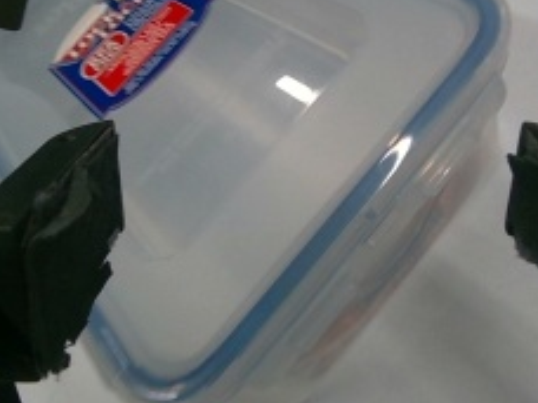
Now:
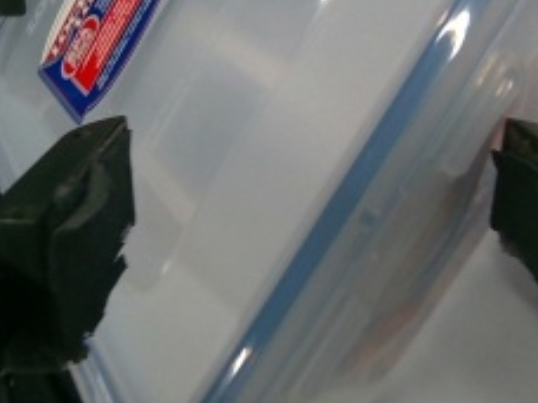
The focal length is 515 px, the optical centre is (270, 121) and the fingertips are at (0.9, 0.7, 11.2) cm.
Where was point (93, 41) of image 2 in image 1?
[120, 52]
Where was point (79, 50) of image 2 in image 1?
[103, 57]
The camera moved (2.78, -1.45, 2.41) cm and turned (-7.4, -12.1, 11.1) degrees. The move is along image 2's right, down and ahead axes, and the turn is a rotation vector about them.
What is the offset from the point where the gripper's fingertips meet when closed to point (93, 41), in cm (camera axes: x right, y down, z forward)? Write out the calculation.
Match in image 1: (120, 52)
Lens distortion: small
Without the rotation = (120, 52) rotated by (7.4, 12.1, -11.1) degrees = (214, 7)
Shift in x = 214 - 93 = 121 px
Pixels from centre = 214 - 270 = -56 px
Depth = (focal length * move right - pixels from centre * move ahead) / shift = (515 * 2.78 - (-56) * 2.41) / 121 = (1431.7 - (-134.96)) / 121 = 1566.66 / 121 = 12.9 cm
Right of the camera = (x - centre x) * depth / focal length = (93 - 270) * 12.9 / 515 = -4.4 cm
Down from the camera = (y - centre y) * depth / focal length = (41 - 121) * 12.9 / 515 = -2.0 cm
Offset = (right, down, depth) - fingertips = (-4.4, -2.0, 12.9) - (0.9, 0.7, 11.2) = (-5.3, -2.7, 1.7) cm
Would closing now pinch that exact spot? no
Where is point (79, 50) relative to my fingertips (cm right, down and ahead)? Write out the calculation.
Match in image 1: (103, 57)
Lens distortion: small
Without the rotation = (103, 57) rotated by (7.4, 12.1, -11.1) degrees = (199, 15)
Shift in x = 199 - 79 = 120 px
Pixels from centre = 199 - 270 = -71 px
Depth = (focal length * move right - pixels from centre * move ahead) / shift = (515 * 2.78 - (-71) * 2.41) / 120 = (1431.7 - (-171.11)) / 120 = 1602.81 / 120 = 13.4 cm
Right of the camera = (x - centre x) * depth / focal length = (79 - 270) * 13.4 / 515 = -5.0 cm
Down from the camera = (y - centre y) * depth / focal length = (50 - 121) * 13.4 / 515 = -1.8 cm
Offset = (right, down, depth) - fingertips = (-5.0, -1.8, 13.4) - (0.9, 0.7, 11.2) = (-5.9, -2.5, 2.2) cm
Would closing now pinch that exact spot? no
